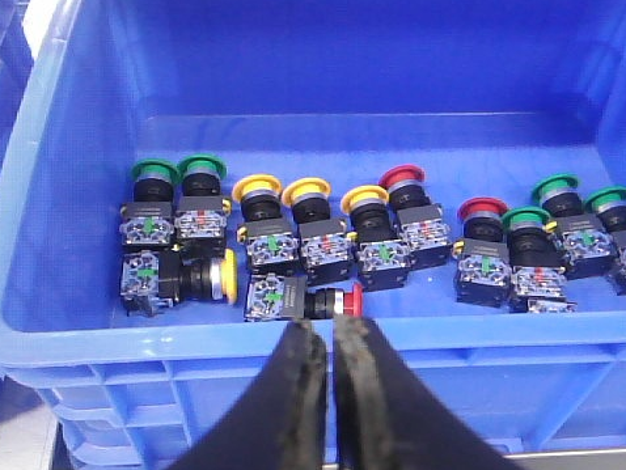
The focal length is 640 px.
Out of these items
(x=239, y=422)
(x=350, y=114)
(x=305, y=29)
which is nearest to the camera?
(x=239, y=422)

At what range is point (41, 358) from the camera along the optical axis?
0.840 feet

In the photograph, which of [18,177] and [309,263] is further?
[309,263]

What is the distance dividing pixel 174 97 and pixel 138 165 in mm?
93

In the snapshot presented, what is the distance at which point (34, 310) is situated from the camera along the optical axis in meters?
0.31

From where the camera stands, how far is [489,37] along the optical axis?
51.8 centimetres

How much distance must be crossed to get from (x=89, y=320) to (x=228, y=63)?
241 mm

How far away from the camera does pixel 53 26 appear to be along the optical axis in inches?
15.01

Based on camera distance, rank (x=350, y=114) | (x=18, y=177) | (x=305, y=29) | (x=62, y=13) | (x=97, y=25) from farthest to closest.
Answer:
(x=350, y=114) → (x=305, y=29) → (x=97, y=25) → (x=62, y=13) → (x=18, y=177)

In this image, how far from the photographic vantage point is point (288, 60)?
524mm

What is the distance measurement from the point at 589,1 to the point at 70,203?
1.347ft

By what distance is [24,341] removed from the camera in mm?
261

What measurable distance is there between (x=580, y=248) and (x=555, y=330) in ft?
0.69

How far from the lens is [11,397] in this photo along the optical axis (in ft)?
1.31

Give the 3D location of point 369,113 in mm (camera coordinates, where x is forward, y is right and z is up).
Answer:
(577, 52, 110)

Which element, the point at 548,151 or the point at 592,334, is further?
the point at 548,151

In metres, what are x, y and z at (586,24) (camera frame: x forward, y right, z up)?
(0.513, 0.221, 0.170)

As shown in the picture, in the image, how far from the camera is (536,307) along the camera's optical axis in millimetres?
431

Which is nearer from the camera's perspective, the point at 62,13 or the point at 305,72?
the point at 62,13

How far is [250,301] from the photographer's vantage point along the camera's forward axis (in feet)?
1.40

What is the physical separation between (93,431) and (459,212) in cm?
30.0

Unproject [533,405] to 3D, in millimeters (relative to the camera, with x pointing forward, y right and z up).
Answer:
(347, 119, -91)

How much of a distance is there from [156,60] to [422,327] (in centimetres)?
35.1
